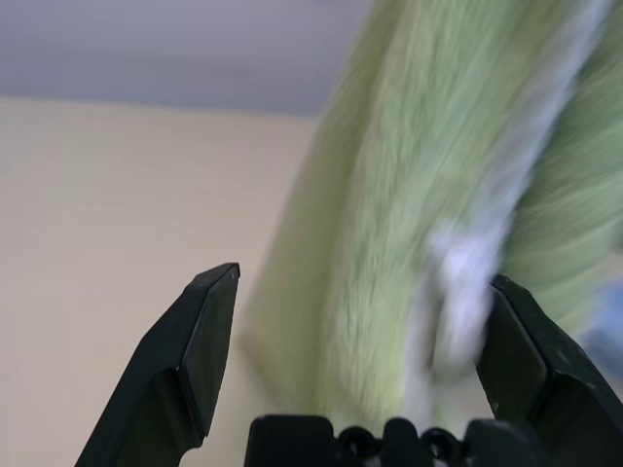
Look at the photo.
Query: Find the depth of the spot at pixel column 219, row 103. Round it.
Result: around 133 centimetres
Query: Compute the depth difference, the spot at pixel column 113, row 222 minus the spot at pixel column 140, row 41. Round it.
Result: around -74 centimetres
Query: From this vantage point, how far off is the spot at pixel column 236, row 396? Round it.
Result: around 27 centimetres
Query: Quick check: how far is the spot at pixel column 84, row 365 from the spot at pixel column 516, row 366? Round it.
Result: around 28 centimetres
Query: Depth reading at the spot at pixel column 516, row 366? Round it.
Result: around 9 centimetres
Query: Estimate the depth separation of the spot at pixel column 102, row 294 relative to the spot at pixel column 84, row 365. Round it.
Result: around 6 centimetres
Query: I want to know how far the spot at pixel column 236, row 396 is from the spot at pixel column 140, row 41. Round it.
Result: around 124 centimetres
